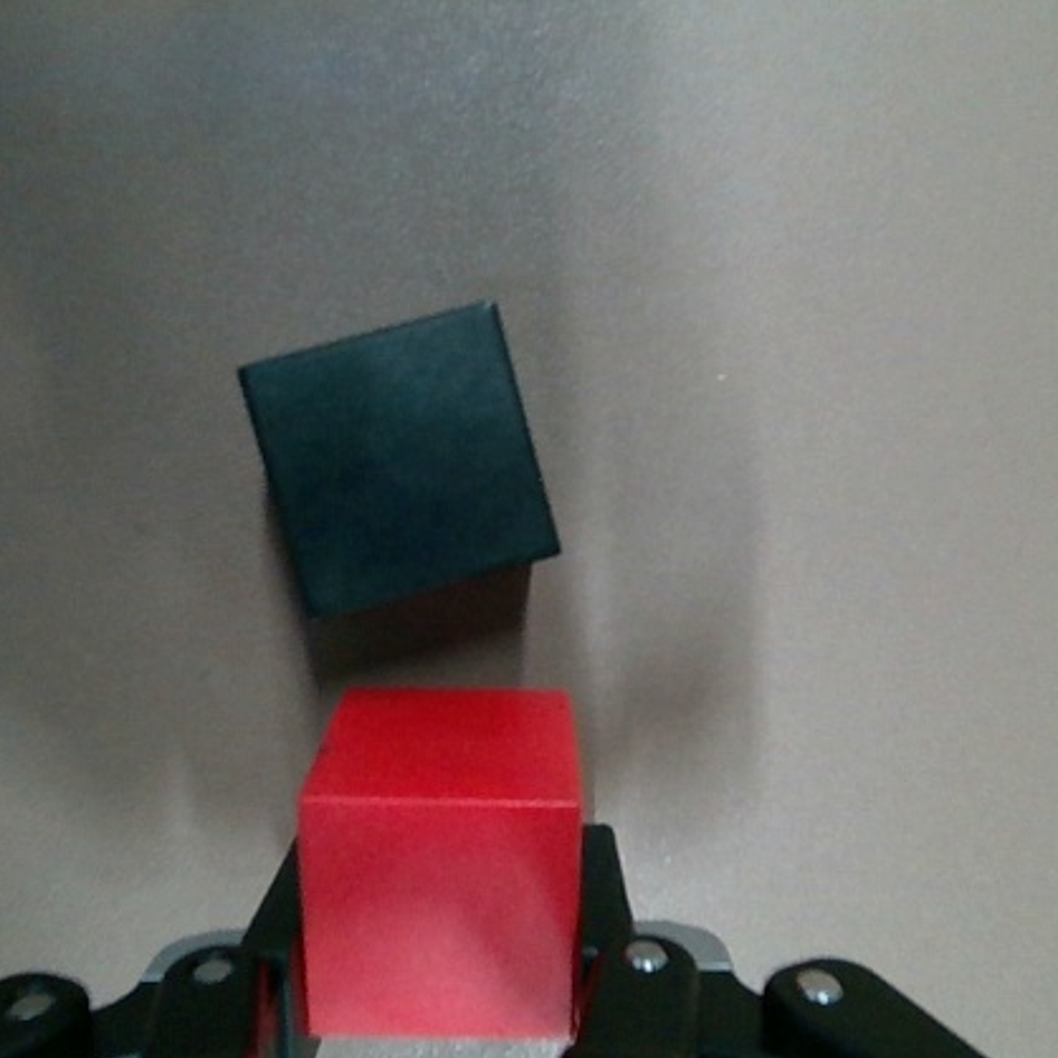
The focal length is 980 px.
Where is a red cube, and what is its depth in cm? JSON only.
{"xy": [441, 808], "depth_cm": 12.2}
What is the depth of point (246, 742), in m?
0.159
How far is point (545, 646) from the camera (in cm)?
16.3
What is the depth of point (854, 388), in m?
0.165
